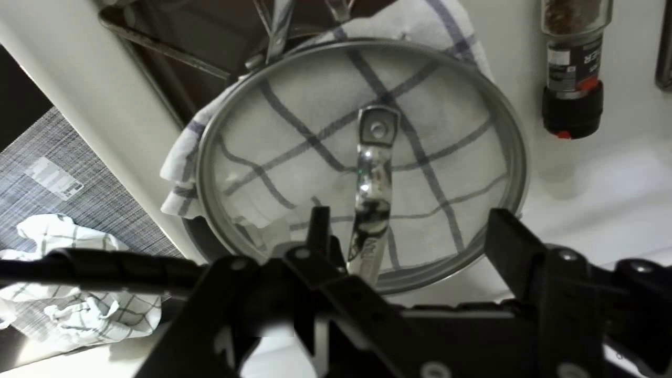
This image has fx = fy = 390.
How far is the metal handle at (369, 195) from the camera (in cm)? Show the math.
Actual span ≈ 1.6 cm
Edge pixels: (355, 194), (391, 197)
Span in the image = √((391 − 355)² + (197 − 194)²) = 36 px
Distance = focal length × actual span ÷ span in the image = 390 × 1.6 ÷ 36 = 17.3 cm
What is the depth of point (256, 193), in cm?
20.6
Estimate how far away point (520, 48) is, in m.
0.299
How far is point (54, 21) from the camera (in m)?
0.268
